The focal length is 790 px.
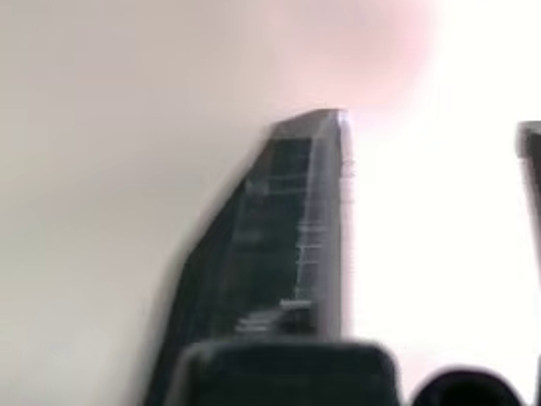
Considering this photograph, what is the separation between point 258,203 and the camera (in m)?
0.080

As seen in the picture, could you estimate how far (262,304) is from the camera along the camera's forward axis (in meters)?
0.068

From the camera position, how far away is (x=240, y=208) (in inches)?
3.11

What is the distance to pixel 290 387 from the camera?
0.194ft

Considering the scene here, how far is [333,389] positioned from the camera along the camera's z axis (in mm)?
59

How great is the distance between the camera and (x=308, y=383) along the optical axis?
0.059 metres

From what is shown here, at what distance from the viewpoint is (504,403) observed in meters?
0.062

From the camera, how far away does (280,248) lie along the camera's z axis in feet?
0.238

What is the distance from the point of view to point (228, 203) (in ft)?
0.268
